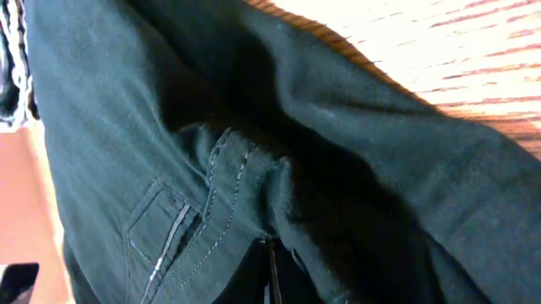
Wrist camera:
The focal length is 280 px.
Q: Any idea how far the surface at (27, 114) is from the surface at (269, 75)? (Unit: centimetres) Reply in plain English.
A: As the crow flies, the surface at (27, 114) to the surface at (269, 75) is 36.3 cm.
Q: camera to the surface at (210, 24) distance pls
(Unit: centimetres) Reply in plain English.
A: The surface at (210, 24) appears at a camera distance of 12.1 cm.
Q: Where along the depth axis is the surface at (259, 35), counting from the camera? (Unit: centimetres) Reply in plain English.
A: The estimated depth of the surface at (259, 35) from the camera is 10.7 cm.
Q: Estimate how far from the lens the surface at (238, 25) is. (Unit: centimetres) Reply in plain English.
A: The camera is separated from the surface at (238, 25) by 11.3 cm.
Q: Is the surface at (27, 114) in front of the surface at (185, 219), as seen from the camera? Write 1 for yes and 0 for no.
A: 0
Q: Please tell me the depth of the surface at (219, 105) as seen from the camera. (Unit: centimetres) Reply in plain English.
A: The distance from the camera to the surface at (219, 105) comes out to 12.7 cm.
